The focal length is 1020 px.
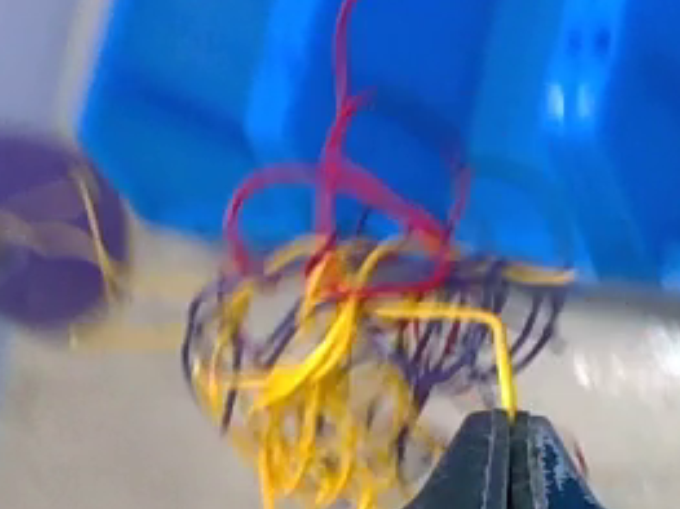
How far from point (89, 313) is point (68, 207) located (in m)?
0.069

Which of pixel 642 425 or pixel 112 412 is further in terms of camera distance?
pixel 112 412

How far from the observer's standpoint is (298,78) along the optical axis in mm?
428

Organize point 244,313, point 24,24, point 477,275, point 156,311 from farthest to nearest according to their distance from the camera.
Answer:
point 24,24 → point 156,311 → point 244,313 → point 477,275

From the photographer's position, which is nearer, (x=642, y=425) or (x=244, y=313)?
(x=642, y=425)

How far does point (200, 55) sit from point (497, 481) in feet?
1.616

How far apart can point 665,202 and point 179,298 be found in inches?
14.06

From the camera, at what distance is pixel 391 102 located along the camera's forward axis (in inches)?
18.24

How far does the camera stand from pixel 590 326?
1.384 ft

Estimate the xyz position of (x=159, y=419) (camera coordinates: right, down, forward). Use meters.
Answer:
(-0.103, 0.097, 0.613)

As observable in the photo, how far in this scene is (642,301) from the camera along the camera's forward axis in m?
0.407

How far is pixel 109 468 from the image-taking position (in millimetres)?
635

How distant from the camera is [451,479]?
11.3 cm

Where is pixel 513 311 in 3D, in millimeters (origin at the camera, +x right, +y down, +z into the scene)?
(78, 26, 453)

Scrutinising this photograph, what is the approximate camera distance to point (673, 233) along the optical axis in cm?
34.8

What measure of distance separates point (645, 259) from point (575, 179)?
0.039 m

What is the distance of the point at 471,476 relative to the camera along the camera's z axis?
4.42 inches
